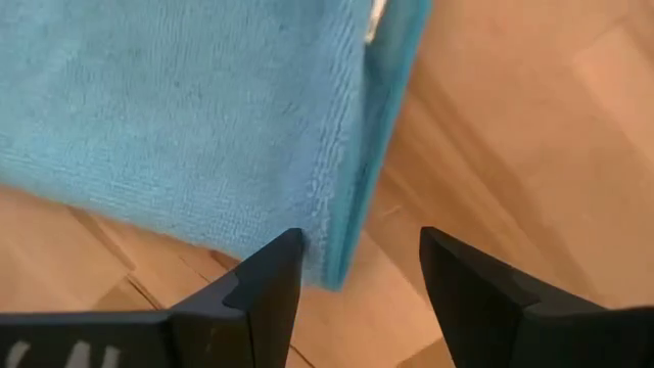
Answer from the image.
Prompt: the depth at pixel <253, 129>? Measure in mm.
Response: About 122 millimeters.

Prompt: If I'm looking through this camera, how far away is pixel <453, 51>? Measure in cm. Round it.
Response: About 11 centimeters.

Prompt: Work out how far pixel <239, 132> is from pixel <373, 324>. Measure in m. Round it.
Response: About 0.09 meters.

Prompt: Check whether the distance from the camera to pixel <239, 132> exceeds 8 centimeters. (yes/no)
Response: Yes.

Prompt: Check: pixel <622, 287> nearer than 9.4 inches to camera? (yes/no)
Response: Yes.

